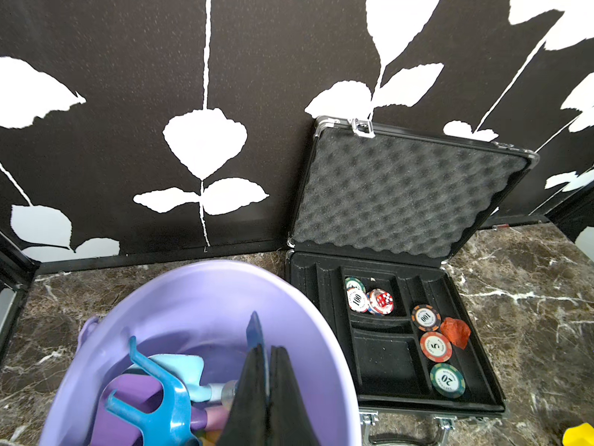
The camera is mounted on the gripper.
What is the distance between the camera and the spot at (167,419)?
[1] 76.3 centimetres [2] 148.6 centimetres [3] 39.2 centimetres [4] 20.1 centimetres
[4] 20.1 centimetres
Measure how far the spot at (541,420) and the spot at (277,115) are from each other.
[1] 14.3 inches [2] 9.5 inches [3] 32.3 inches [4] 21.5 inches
[4] 21.5 inches
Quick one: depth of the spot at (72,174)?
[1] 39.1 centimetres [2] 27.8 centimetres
[2] 27.8 centimetres
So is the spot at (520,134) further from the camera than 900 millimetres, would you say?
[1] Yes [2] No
[2] No
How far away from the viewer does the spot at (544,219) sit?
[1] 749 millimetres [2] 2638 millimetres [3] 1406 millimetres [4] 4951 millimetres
[1] 749 millimetres
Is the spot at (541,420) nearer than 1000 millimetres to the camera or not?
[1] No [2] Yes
[2] Yes
